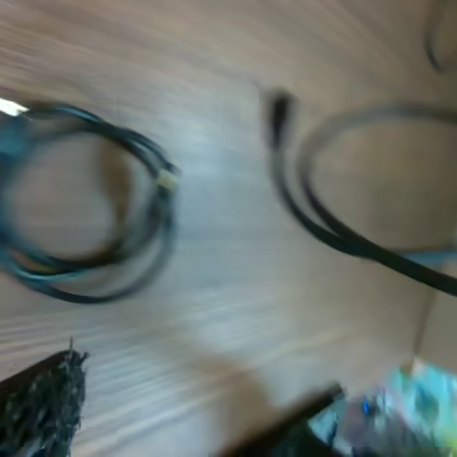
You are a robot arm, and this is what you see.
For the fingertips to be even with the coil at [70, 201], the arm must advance 0.16 m.
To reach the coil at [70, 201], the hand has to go left.
